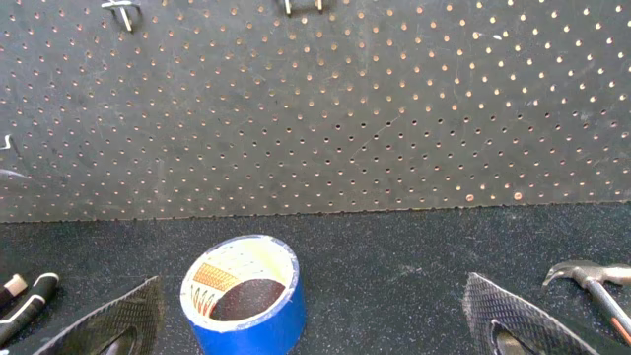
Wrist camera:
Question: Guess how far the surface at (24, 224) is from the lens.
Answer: Depth: 42.0 cm.

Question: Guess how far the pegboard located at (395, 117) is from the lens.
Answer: Depth: 32.6 cm.

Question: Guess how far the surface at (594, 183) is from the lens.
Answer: Depth: 34.1 cm.

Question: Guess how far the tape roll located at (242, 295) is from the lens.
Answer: Depth: 28.7 cm.

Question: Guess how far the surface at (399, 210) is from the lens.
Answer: Depth: 37.6 cm.

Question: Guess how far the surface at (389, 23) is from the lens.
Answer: Depth: 28.8 cm.

